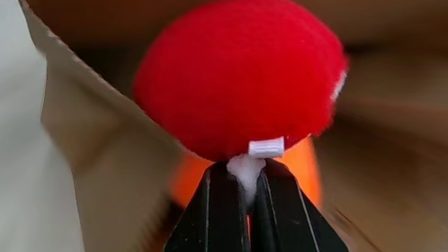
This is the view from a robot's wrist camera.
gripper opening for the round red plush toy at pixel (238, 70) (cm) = 4.9
